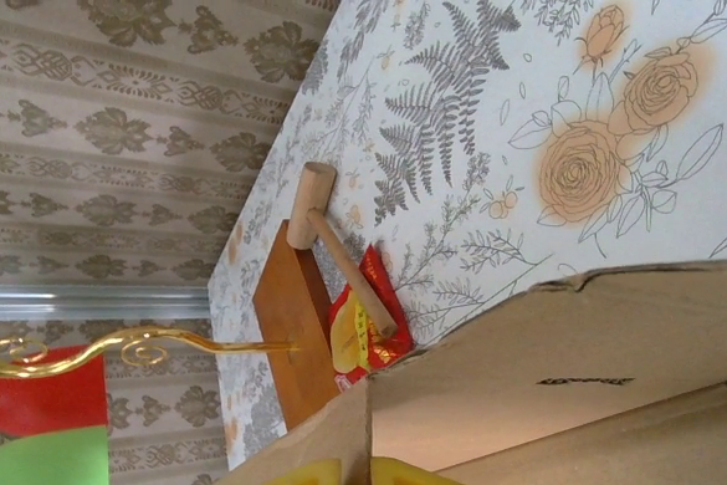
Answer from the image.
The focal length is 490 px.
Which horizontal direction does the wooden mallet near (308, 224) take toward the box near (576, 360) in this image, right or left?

right

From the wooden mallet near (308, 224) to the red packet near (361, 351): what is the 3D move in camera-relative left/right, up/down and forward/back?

4.2 centimetres right; 9.8 centimetres down; 9.4 centimetres back

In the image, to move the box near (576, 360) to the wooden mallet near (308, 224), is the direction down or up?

up

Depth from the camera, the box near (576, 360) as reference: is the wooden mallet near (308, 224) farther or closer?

farther

